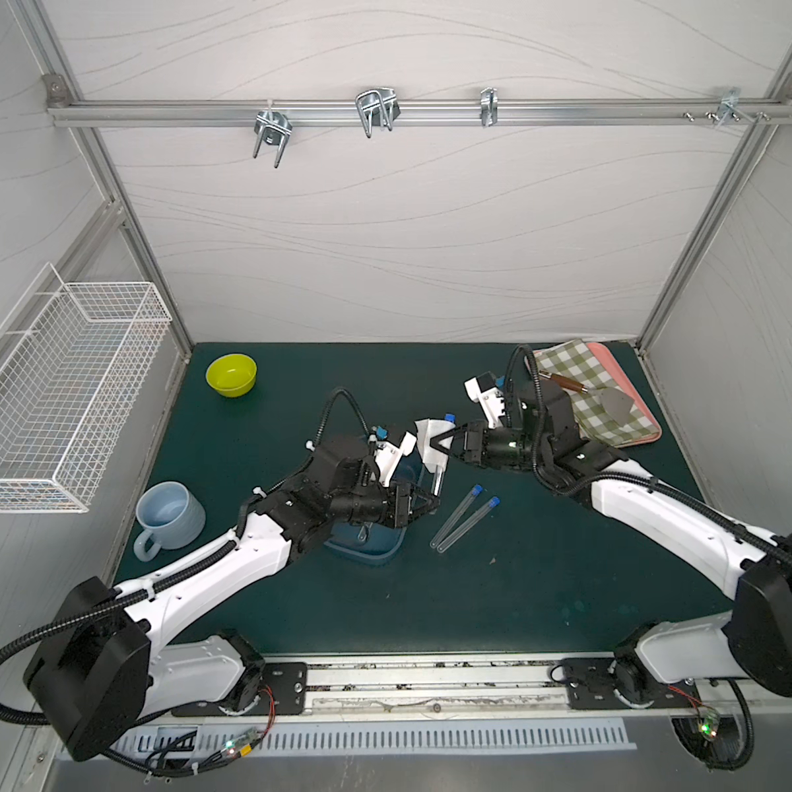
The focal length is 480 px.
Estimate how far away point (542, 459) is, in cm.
64.5
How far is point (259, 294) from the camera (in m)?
1.139
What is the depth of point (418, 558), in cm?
88.4
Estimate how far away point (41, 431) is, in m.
0.685
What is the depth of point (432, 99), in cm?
82.0
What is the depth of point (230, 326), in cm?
122.1
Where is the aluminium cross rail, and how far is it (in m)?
(59, 112), 0.785 m
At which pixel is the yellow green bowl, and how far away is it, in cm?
(233, 375), 114.0 cm
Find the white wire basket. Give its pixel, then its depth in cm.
(40, 416), 70.0 cm
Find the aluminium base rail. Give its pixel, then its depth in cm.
(379, 688), 76.5 cm
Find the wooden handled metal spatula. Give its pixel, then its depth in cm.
(619, 402), 110.4 cm
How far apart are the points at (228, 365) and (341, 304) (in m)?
0.304
